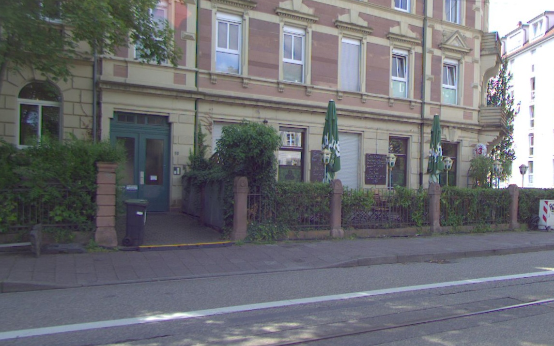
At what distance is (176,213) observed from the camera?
15692mm

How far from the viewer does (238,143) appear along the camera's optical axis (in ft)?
36.0

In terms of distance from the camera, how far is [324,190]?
40.6 ft

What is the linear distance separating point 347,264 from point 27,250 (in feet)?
19.5

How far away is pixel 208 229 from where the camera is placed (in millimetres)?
12624

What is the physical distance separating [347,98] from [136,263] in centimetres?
1290

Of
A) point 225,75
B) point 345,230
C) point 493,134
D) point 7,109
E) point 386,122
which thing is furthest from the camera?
point 493,134

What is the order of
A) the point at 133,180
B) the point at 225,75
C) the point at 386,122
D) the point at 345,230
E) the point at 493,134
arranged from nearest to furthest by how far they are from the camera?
1. the point at 345,230
2. the point at 133,180
3. the point at 225,75
4. the point at 386,122
5. the point at 493,134

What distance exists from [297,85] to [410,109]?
5745 millimetres

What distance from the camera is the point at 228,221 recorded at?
38.8 ft

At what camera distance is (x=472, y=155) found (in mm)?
22274

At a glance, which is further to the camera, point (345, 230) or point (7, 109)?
point (7, 109)

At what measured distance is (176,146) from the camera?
16593 millimetres

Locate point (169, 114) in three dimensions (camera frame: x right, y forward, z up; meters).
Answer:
(-3.54, 16.50, 1.85)

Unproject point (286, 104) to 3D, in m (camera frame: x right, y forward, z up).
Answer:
(0.41, 18.23, 2.49)

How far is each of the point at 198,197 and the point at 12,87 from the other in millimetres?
6231

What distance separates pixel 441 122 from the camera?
70.0ft

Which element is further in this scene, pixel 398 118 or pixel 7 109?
pixel 398 118

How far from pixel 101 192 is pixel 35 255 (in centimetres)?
167

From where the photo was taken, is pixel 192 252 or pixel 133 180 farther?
pixel 133 180

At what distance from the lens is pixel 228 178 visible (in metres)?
11.8

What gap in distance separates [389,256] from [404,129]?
12.0 meters

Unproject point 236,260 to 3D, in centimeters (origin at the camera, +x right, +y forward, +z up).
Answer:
(-76, 930, -162)
